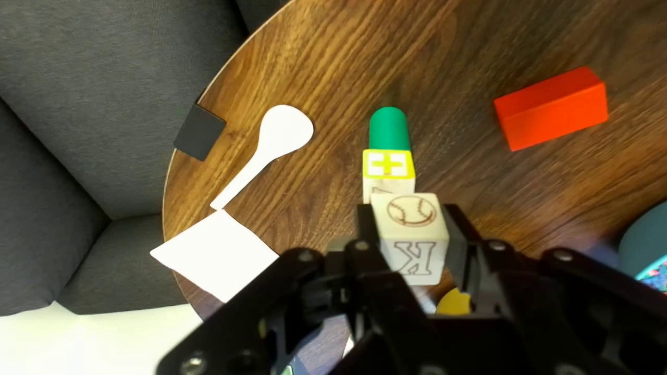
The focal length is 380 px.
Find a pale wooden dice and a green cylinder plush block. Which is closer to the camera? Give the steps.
Pale wooden dice: at (413, 232), depth ≈ 15.4 cm
Green cylinder plush block: at (390, 138), depth ≈ 25.3 cm
Compare the depths: 15.4 < 25.3
Answer: pale wooden dice
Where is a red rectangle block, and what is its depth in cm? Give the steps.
Location: (556, 107)
Edge pixels: (544, 80), (562, 135)
Size in pixels = √((562 - 544)² + (135 - 80)²) = 58 px
Physical size ≈ 3.8 cm
Distance from the camera = focal length × physical size / size in pixels = 380 × 3.8 / 58 = 24.9 cm
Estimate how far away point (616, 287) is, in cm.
10.4
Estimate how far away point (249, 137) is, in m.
0.31
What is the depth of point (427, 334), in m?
0.08
